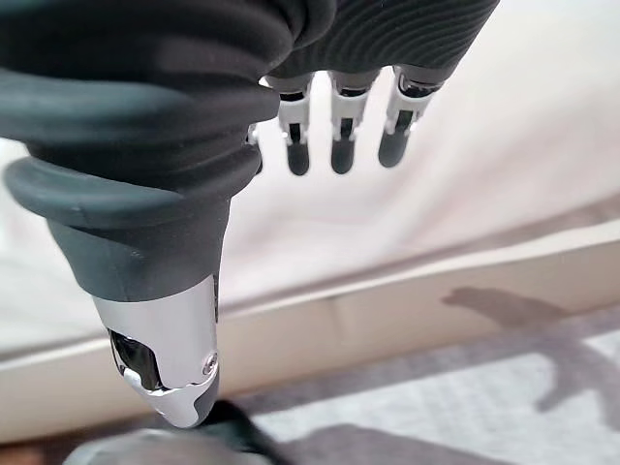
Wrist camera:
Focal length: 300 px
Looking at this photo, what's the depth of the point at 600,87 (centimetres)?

29.9

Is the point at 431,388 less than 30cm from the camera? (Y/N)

N.

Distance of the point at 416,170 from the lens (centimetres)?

30.5

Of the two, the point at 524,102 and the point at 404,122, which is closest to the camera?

point at 404,122

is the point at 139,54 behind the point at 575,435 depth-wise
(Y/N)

N.

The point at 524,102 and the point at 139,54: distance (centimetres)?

36.1

